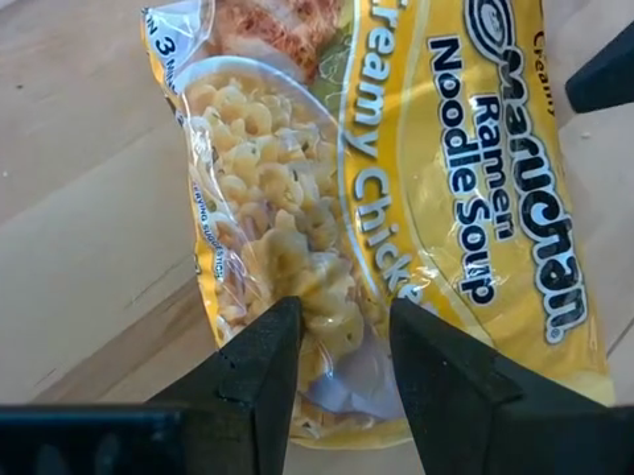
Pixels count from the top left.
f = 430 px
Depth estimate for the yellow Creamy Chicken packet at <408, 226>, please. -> Roughly 97 millimeters.
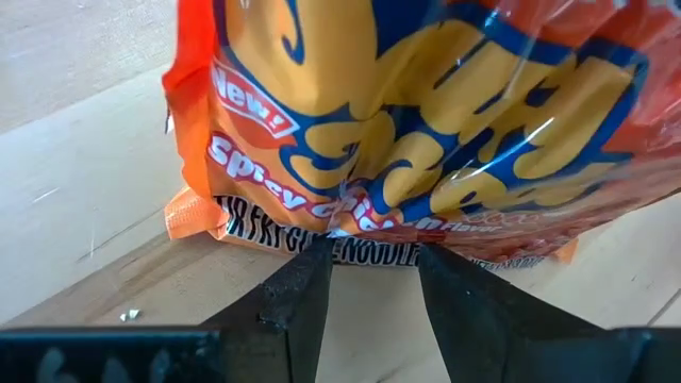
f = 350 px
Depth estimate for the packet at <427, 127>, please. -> Roughly 59 millimeters.
